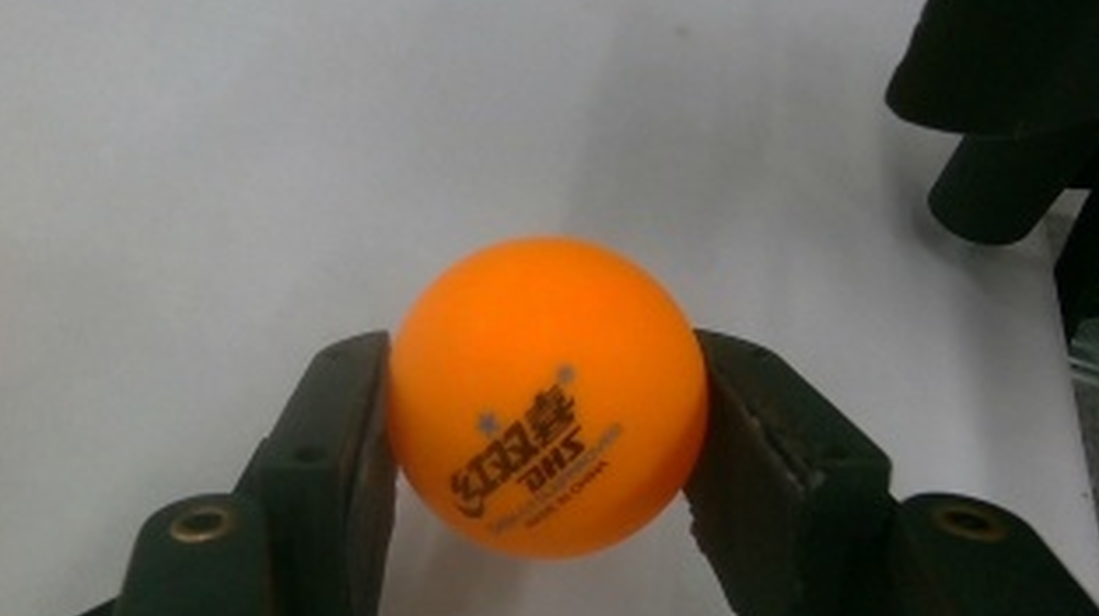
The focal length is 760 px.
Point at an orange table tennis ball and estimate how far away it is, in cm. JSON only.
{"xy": [544, 362], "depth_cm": 6.9}
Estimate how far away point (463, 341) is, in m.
0.072
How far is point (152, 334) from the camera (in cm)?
14.7
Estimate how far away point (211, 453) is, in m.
0.136
